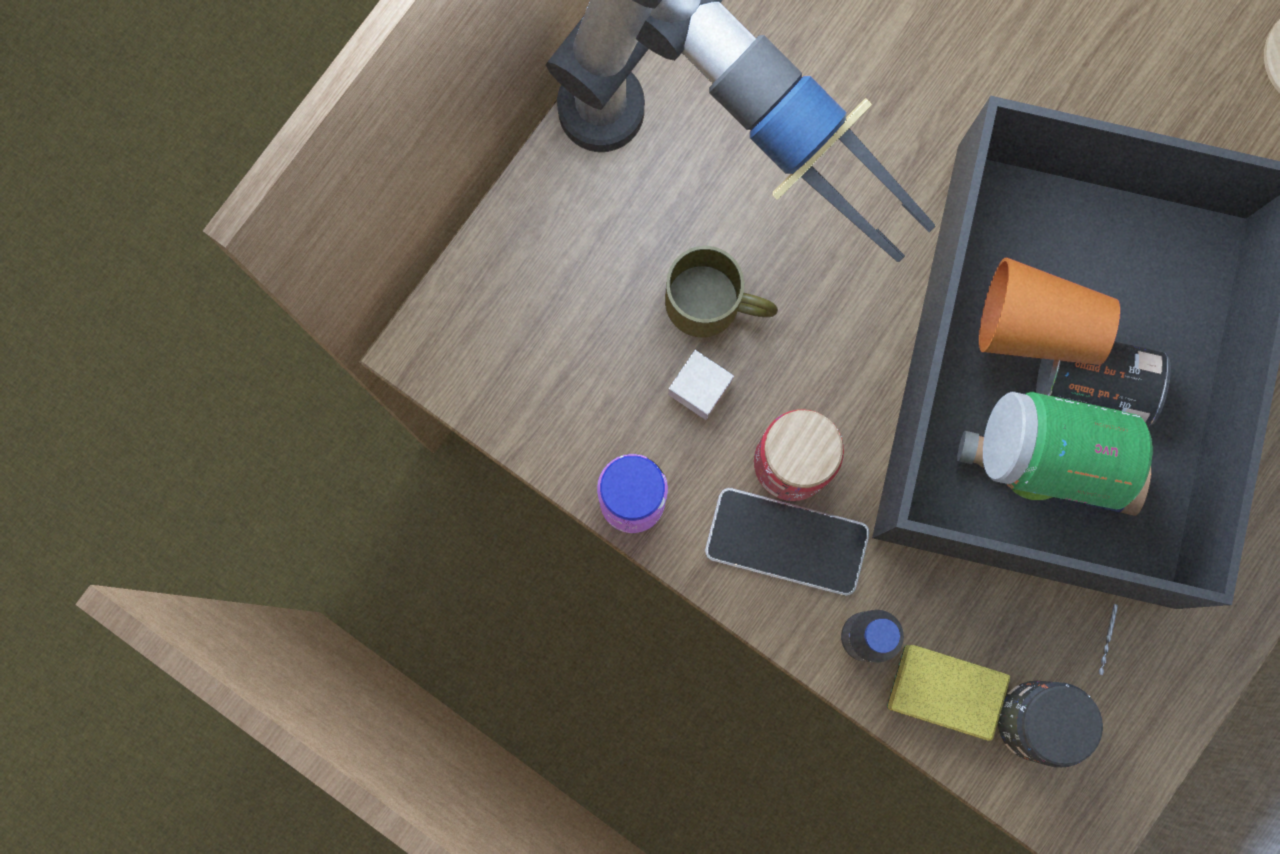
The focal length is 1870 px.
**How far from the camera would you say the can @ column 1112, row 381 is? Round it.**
6ft

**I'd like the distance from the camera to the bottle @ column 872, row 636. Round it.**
5ft

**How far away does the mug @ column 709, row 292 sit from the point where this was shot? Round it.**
6ft

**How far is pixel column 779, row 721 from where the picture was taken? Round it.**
9ft

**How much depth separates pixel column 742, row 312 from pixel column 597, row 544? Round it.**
3ft

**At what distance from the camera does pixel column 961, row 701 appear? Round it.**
6ft

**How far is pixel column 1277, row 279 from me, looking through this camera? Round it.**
6ft

